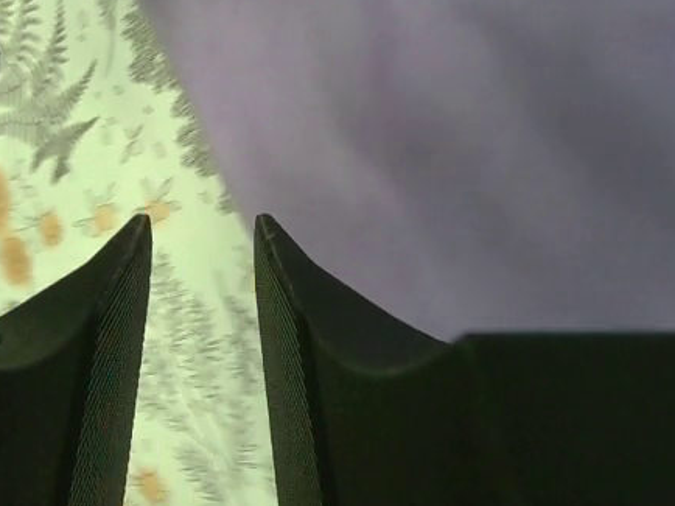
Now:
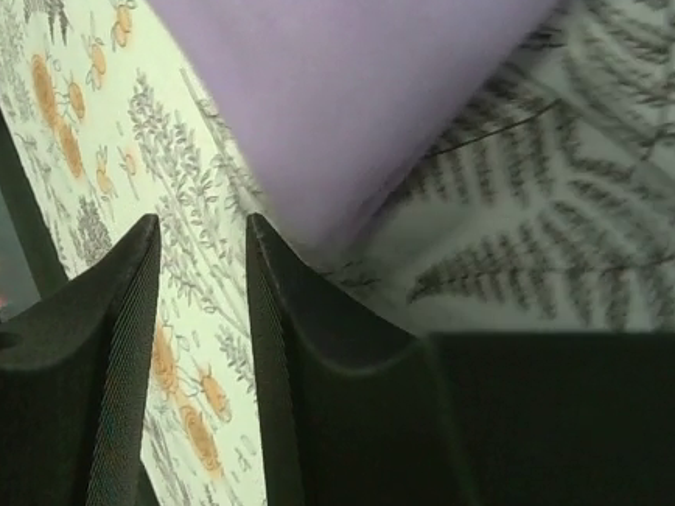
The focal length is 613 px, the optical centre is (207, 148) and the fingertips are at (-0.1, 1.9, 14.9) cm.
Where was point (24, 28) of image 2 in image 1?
out of view
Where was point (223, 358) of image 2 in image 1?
[175, 464]
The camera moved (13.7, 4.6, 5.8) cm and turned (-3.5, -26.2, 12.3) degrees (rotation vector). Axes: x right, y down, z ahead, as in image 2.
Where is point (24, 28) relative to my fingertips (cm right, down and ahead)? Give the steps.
In image 1: out of view, so can't triangulate
Depth ≈ 33.3 cm
Right of the camera = (x - centre x) * depth / focal length = (24 - 207) * 33.3 / 613 = -9.9 cm
Down from the camera = (y - centre y) * depth / focal length = (28 - 148) * 33.3 / 613 = -6.5 cm
Offset = (right, down, depth) - fingertips = (-9.9, -6.5, 33.3) - (-0.1, 1.9, 14.9) = (-9.8, -8.4, 18.4) cm
Is that point where the fingertips would close? no
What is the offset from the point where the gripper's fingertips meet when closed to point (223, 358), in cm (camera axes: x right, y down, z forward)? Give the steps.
In image 1: (175, 464)
Lens distortion: small
Without the rotation = (175, 464) rotated by (3.5, 26.2, -12.3) degrees = (538, 418)
Parallax in x = 538 - 223 = 315 px
Pixels from centre = 538 - 207 = 331 px
Depth = (focal length * move right - pixels from centre * move ahead) / parallax = (613 * 13.7 - 331 * 5.8) / 315 = (8398.1 - 1919.8) / 315 = 6478.3 / 315 = 20.6 cm
Right of the camera = (x - centre x) * depth / focal length = (223 - 207) * 20.6 / 613 = 0.5 cm
Down from the camera = (y - centre y) * depth / focal length = (358 - 148) * 20.6 / 613 = 7.1 cm
Offset = (right, down, depth) - fingertips = (0.5, 7.1, 20.6) - (-0.1, 1.9, 14.9) = (0.6, 5.2, 5.7) cm
Is that point where the fingertips would close? no
